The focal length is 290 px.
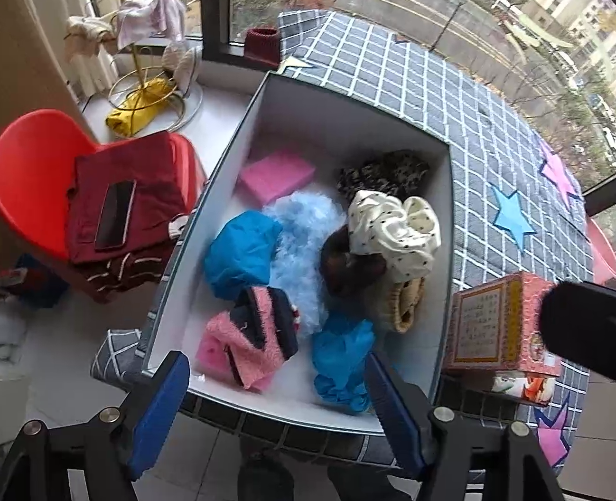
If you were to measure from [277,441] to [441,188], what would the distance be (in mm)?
295

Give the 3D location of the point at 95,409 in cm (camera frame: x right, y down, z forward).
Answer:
(-63.9, 47.1, 61.0)

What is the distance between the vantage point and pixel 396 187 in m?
0.305

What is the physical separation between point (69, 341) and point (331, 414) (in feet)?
2.890

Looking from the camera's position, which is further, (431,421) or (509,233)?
(509,233)

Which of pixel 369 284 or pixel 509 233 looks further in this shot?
pixel 509 233

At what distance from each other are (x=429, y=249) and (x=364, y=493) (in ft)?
1.767

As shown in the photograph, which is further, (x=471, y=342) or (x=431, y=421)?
(x=471, y=342)

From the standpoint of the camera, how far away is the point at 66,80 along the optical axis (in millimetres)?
741

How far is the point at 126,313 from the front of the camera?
72.2 centimetres

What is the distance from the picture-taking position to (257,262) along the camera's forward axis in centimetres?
22.3

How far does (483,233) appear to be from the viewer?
0.378 m

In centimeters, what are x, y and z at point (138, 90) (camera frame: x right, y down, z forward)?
(-59.9, -61.7, 83.3)

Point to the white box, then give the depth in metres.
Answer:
(350, 118), 0.284 metres

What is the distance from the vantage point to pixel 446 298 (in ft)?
0.715

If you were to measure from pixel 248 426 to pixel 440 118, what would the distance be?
1.727 feet

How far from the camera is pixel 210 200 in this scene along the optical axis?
0.681 ft

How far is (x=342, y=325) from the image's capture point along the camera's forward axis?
24.2 cm
